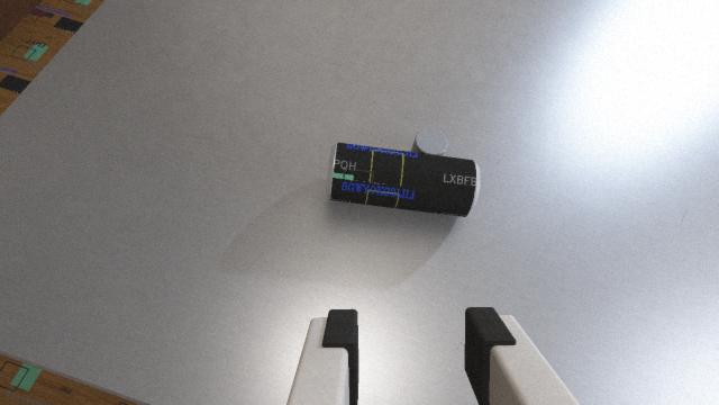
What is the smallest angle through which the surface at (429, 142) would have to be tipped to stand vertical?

Around 90°.

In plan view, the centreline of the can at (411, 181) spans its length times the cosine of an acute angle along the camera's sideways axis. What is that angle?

Around 5°.

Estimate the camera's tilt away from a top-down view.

Around 30°.

